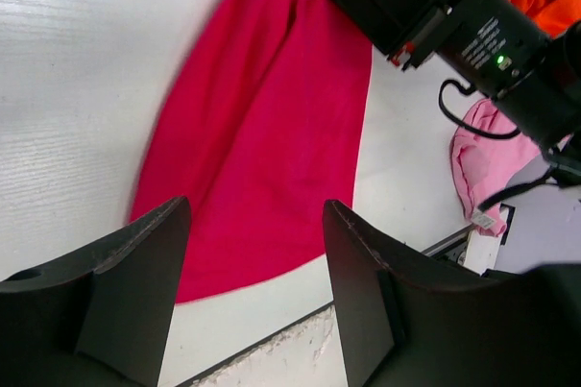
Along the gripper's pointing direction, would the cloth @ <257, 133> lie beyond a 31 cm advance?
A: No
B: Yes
A: No

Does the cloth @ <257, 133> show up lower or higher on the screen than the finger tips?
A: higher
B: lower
A: higher

